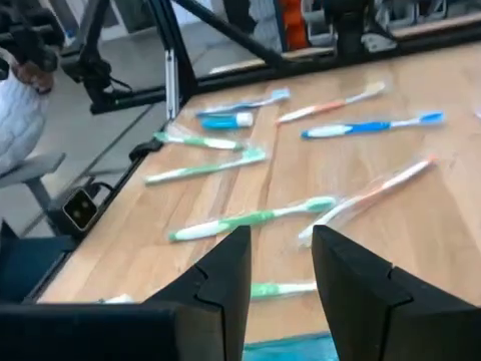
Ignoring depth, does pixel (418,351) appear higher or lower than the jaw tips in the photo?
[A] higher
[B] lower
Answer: B
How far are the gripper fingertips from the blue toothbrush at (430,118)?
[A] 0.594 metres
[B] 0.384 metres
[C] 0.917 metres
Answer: B
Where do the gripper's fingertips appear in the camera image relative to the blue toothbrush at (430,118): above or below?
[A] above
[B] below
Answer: B
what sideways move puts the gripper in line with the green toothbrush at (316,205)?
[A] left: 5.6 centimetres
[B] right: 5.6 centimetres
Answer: B
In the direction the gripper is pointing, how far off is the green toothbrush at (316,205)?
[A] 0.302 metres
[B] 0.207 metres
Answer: B
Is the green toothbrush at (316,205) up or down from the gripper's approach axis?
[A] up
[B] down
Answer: B
